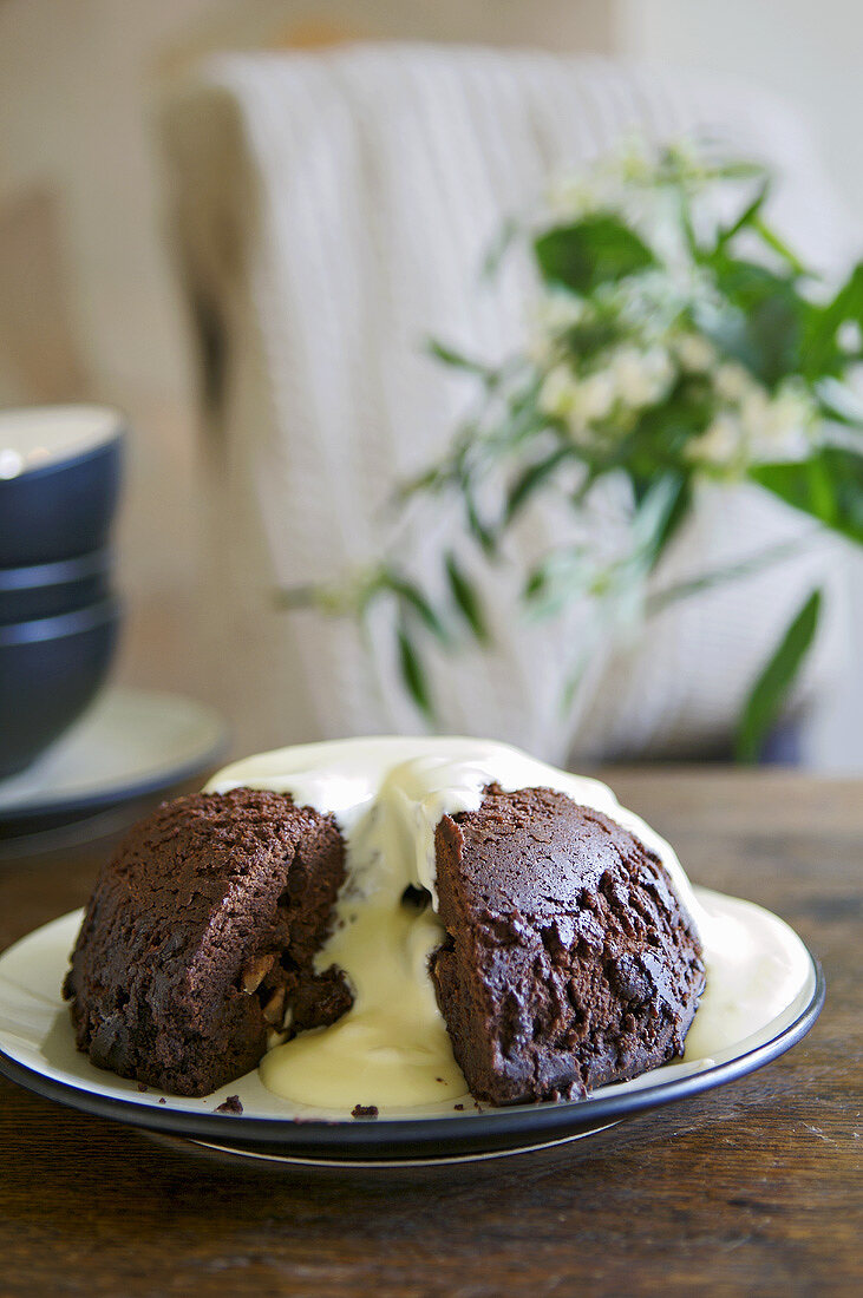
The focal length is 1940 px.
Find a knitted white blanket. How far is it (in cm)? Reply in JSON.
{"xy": [363, 399], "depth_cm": 124.2}
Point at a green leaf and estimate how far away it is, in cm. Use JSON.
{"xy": [776, 682], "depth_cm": 68.0}
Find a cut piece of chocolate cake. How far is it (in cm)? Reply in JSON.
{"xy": [559, 949], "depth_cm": 49.9}
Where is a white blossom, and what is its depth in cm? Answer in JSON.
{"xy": [780, 424], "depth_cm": 64.7}
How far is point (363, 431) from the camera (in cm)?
123.9
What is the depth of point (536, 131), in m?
1.26
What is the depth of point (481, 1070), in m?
0.48
